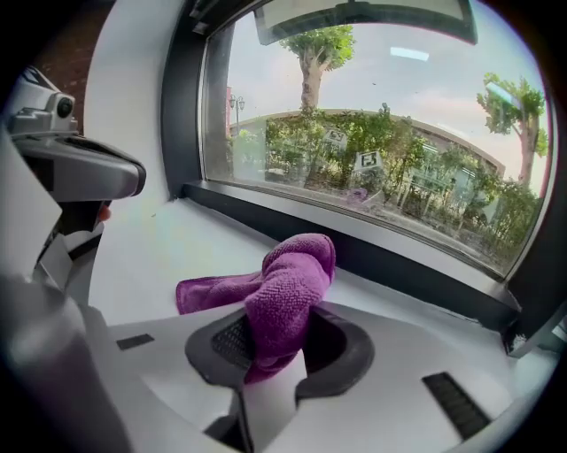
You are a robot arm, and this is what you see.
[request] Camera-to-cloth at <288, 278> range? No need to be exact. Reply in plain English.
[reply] Along the camera's viewing axis, the cloth at <288, 278> is 80 mm out.
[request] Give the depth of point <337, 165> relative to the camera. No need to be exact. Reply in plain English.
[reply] The camera is separated from point <337, 165> by 201 mm.
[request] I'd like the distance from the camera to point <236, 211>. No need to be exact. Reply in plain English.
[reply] Point <236, 211> appears at a camera distance of 249 mm.
